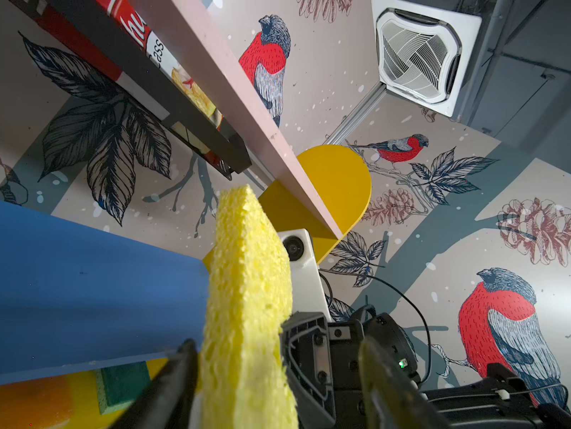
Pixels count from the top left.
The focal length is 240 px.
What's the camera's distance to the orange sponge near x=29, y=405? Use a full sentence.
The z-distance from the camera to the orange sponge near x=29, y=405 is 25.7 cm.
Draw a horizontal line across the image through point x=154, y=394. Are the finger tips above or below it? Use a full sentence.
The finger tips appear above point x=154, y=394 in the image.
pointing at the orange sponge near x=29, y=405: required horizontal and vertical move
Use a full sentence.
The lateral and vertical move bringing the gripper in line with the orange sponge near x=29, y=405 is 26.3 cm left and 20.2 cm down.
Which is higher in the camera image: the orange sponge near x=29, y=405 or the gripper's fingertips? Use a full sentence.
In the camera image, the gripper's fingertips appear higher than the orange sponge near x=29, y=405.
